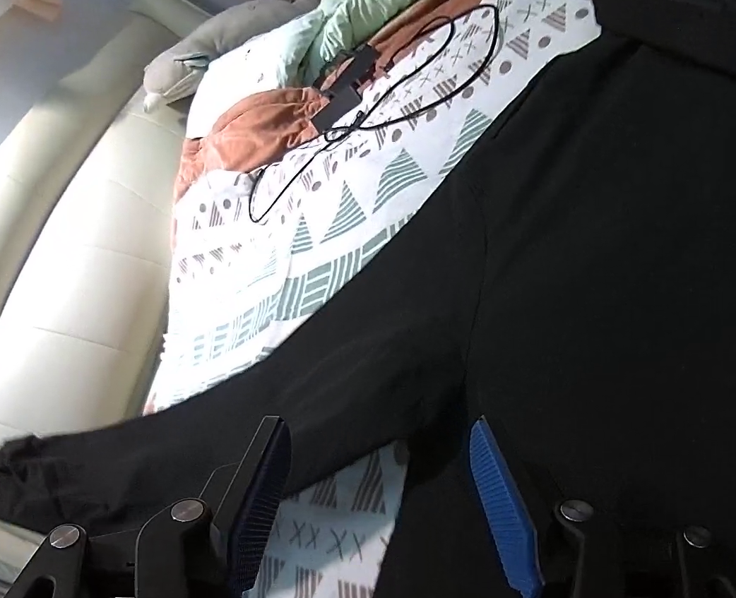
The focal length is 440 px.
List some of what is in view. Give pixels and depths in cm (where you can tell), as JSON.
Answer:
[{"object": "patterned white-and-teal blanket", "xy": [345, 212], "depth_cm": 44.5}, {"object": "sleeve", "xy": [203, 452]}, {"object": "large black button-up shirt", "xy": [691, 269], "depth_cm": 13.5}]

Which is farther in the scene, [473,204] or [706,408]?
[473,204]

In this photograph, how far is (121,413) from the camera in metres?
0.817

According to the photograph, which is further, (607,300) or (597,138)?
(597,138)

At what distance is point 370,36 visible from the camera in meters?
0.733

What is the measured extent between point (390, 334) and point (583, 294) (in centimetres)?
11.1

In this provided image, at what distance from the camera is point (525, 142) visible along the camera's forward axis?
0.246m

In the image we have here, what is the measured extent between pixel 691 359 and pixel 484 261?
12.8cm

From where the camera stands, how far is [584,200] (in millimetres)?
191

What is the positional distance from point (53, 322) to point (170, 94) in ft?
2.151

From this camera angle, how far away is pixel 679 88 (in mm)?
165

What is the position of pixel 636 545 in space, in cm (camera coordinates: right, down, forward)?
(5.2, 4.7, 6.2)

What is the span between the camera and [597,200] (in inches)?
7.25

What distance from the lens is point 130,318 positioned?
879mm

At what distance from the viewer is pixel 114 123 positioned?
101.6 centimetres

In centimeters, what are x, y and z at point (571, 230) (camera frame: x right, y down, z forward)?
(9.7, -3.3, 19.0)

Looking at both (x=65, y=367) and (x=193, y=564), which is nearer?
(x=193, y=564)

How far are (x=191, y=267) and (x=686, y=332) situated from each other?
2.497ft
